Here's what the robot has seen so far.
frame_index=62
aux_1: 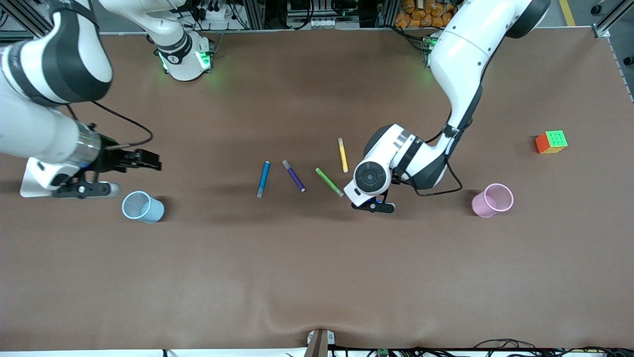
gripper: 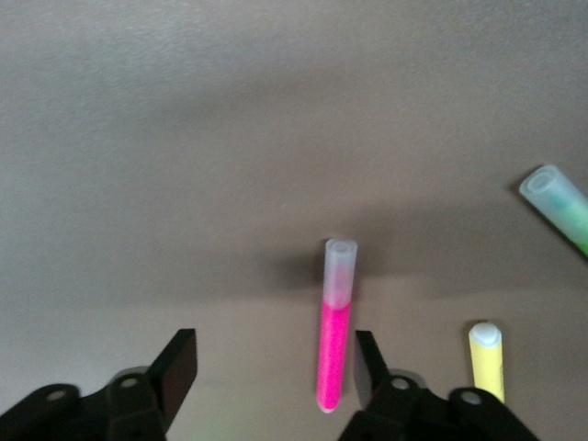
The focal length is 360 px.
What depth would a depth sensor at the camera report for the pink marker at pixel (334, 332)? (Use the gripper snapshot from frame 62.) 206 millimetres
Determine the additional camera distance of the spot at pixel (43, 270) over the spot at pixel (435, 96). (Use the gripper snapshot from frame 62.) 89 millimetres
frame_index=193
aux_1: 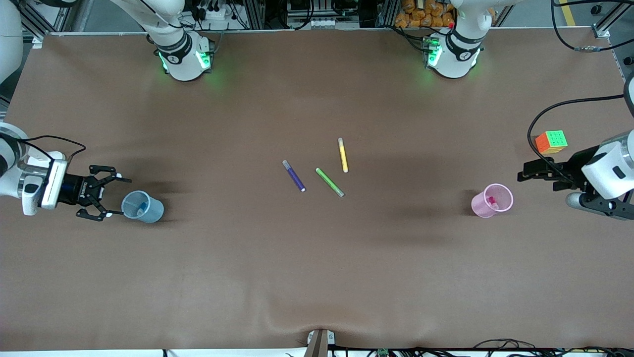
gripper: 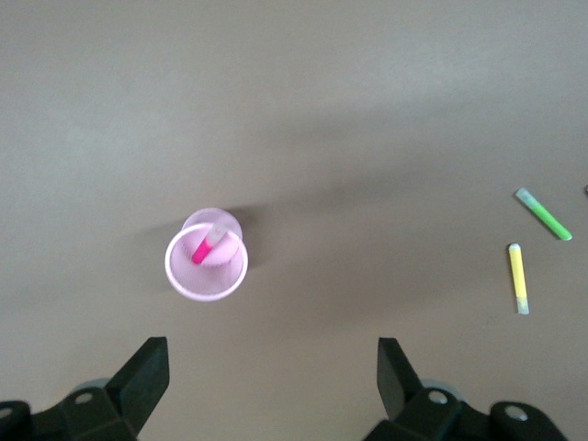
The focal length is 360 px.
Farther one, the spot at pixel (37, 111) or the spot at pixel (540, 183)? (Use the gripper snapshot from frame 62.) the spot at pixel (37, 111)
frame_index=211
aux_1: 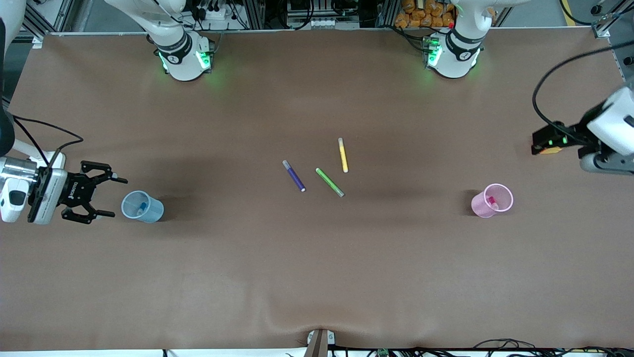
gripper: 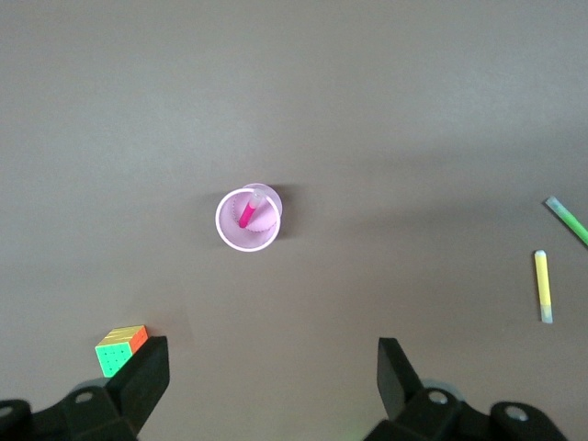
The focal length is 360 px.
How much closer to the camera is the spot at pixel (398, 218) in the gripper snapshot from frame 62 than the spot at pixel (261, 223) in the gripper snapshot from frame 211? 416 millimetres
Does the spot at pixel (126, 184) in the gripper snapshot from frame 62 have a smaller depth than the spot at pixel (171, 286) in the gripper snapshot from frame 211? yes
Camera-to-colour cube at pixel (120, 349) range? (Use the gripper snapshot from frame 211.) 583 millimetres
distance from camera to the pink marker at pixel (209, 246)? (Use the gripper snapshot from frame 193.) 407 millimetres
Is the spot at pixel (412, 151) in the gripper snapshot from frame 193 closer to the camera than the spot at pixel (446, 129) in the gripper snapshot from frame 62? no
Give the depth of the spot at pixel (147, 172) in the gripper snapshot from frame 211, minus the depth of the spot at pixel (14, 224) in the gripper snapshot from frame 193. 139 millimetres
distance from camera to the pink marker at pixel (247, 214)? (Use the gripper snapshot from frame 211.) 526 millimetres
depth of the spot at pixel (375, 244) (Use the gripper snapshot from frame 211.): 599 millimetres
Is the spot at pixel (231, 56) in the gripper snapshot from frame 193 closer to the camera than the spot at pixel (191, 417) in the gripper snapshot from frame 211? yes
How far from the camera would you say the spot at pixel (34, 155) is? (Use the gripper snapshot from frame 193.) 427 millimetres
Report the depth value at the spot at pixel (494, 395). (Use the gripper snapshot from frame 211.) 654 millimetres
